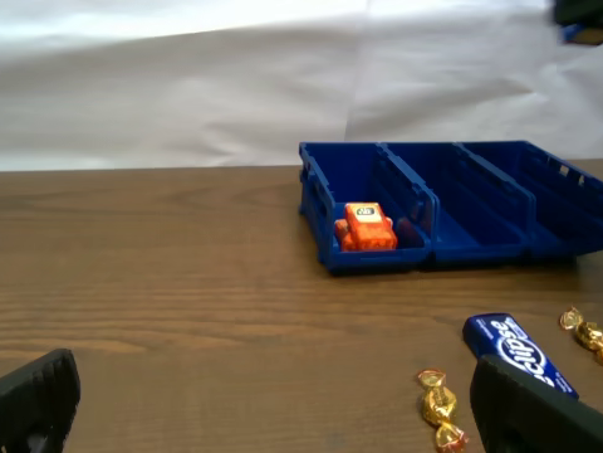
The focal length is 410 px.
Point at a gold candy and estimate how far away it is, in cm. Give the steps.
Pixel: (439, 397)
Edge pixels: (424, 416), (455, 407)
Size in pixels = √((455 − 424)² + (416 − 407)²) = 32 px
True size ≈ 2.1 cm
Depth = focal length × true size / size in pixels = 410 × 2.1 / 32 = 26.9 cm
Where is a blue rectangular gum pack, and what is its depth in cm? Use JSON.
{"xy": [494, 335], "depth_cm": 30.6}
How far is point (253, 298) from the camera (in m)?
0.37
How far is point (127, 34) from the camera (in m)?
0.51
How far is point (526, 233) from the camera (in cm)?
39.0
